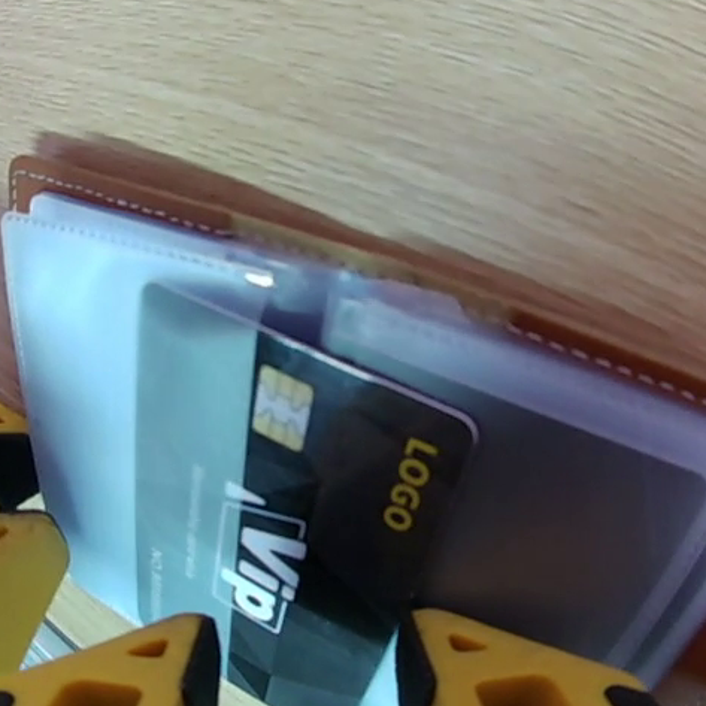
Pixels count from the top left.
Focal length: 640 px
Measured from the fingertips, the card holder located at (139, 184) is 3 inches away.
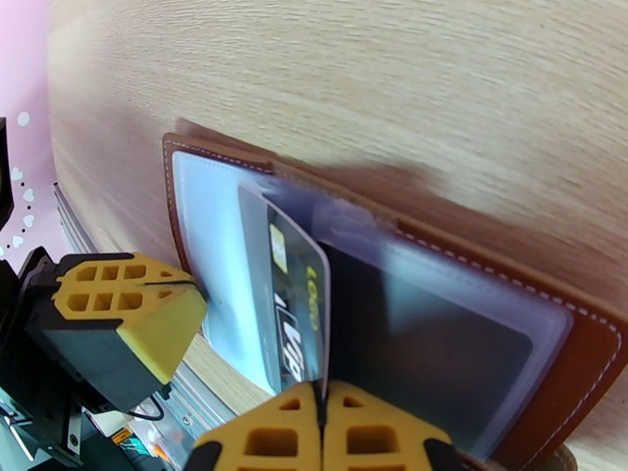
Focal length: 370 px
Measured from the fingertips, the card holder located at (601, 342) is 3 inches away.
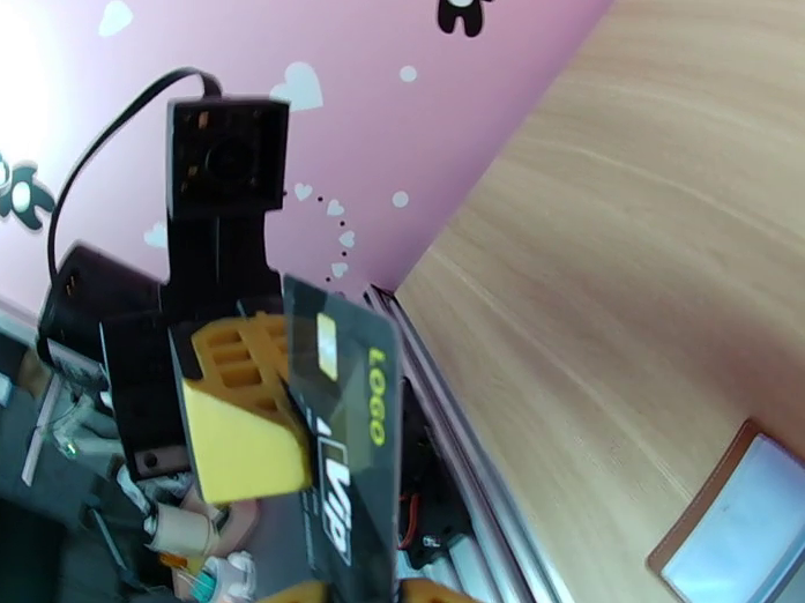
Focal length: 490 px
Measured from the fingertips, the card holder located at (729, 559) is 9 inches away.
